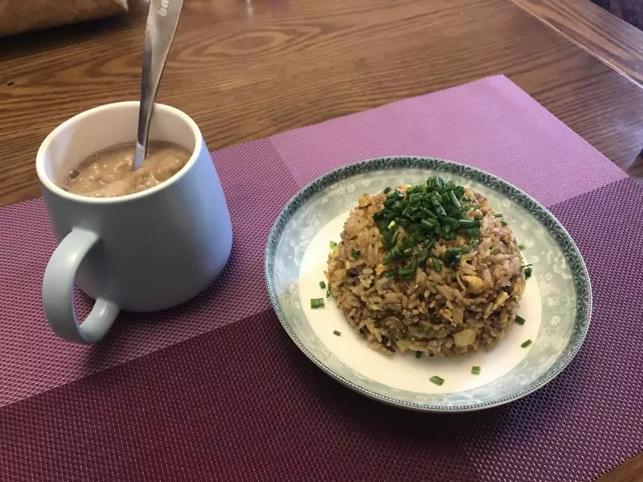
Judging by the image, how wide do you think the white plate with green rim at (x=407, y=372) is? About 196 millimeters.
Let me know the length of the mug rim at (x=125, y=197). About 93 millimeters.
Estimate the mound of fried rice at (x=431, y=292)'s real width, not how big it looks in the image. About 111 millimeters.
